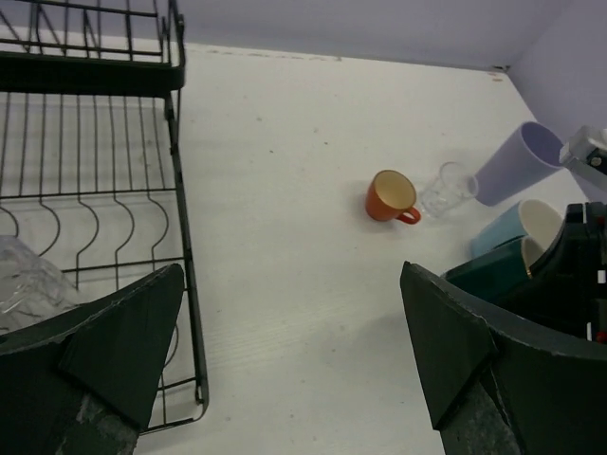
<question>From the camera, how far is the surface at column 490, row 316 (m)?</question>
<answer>0.088 meters.</answer>
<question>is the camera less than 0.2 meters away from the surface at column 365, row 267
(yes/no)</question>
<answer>no</answer>
